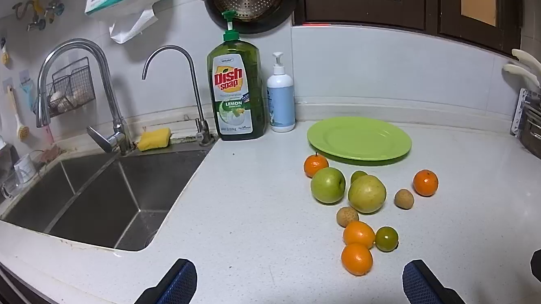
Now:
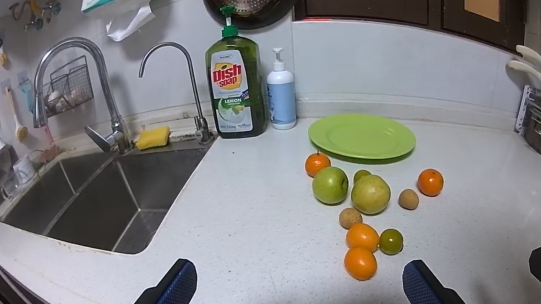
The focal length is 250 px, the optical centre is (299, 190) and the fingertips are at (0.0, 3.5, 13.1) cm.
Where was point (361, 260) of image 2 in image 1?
[358, 255]
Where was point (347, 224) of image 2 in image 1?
[344, 222]
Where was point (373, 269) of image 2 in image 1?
[369, 264]
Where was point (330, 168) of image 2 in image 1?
[328, 168]
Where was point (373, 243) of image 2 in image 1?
[369, 240]
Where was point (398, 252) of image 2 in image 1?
[394, 249]
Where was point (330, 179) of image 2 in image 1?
[327, 179]
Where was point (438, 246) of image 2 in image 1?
[432, 244]
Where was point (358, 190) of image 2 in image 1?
[355, 189]
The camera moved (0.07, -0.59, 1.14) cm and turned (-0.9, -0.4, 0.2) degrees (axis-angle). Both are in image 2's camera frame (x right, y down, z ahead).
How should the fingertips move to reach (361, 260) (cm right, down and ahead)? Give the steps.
Match in image 1: (358, 255)
Lens distortion: small
With the camera's turn undone = (358, 255) rotated by (0.9, 0.4, -0.2) degrees = (360, 251)
Parallax in y = 251 − 260 = -9 px, too small to triangulate
Depth ≈ 23.4 cm
Right of the camera ≈ 6.1 cm
Down from the camera ≈ 6.9 cm
From the fingertips = (right, down, depth) − fingertips = (6.1, 6.9, 23.4) − (0.0, 3.5, 13.1) = (6.1, 3.4, 10.3) cm
Is that point where the fingertips would close? no
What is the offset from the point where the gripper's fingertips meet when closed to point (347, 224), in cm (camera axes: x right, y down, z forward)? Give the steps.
Match in image 1: (344, 222)
Lens distortion: small
With the camera's turn undone = (344, 222) rotated by (0.9, 0.4, -0.2) degrees = (346, 218)
Parallax in y = 218 − 224 = -6 px, too small to triangulate
Depth ≈ 29.5 cm
Right of the camera ≈ 5.8 cm
Down from the camera ≈ 4.1 cm
From the fingertips = (right, down, depth) − fingertips = (5.8, 4.1, 29.5) − (0.0, 3.5, 13.1) = (5.8, 0.6, 16.4) cm
Is that point where the fingertips would close? no
